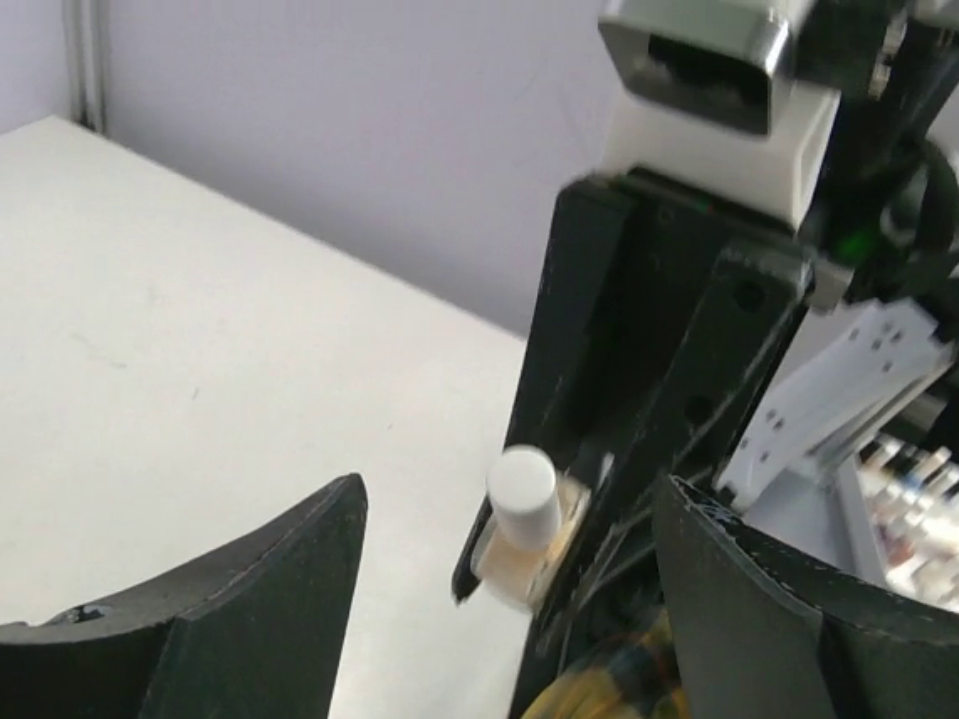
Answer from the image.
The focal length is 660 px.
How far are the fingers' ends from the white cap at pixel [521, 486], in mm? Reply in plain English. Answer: Straight-line range from the fingertips to the white cap at pixel [521, 486]: 4 mm.
